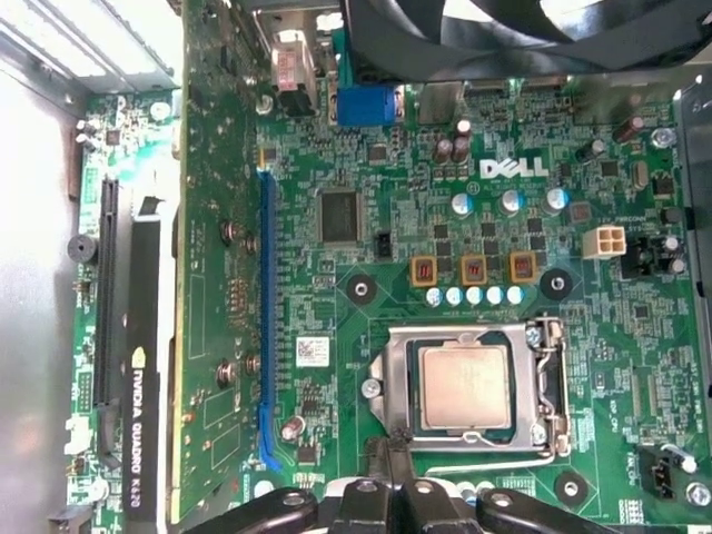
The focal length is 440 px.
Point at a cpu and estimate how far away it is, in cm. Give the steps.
Position in the image: (466, 385)
Endpoints: (421, 388), (508, 384)
Size in the image = sqrt((508 - 421)^2 + (388 - 384)^2) = 87 px
Actual size: about 3.2 cm
Distance from the camera = focal length * actual size / size in the image = 440 * 3.2 / 87 = 16.2 cm
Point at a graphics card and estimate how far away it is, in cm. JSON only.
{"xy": [217, 313], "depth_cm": 12.3}
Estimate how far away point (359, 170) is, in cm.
17.9
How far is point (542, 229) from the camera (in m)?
0.169
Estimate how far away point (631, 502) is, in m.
0.158
